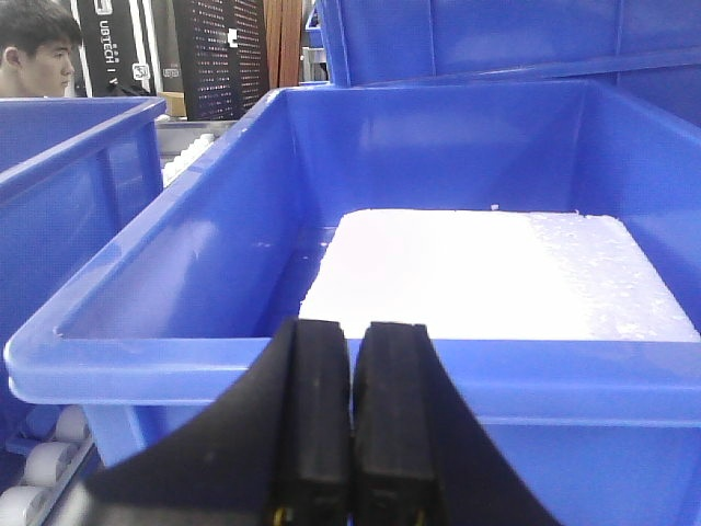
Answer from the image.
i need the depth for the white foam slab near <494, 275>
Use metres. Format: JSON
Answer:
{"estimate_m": 0.387}
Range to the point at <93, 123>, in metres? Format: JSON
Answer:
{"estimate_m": 0.620}
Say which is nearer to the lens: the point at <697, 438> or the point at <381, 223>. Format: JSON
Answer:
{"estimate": "point at <697, 438>"}
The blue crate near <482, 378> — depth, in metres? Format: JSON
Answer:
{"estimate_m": 0.151}
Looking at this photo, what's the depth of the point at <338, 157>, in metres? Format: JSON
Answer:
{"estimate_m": 0.634}
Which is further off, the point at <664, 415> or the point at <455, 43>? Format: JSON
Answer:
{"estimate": "point at <455, 43>"}
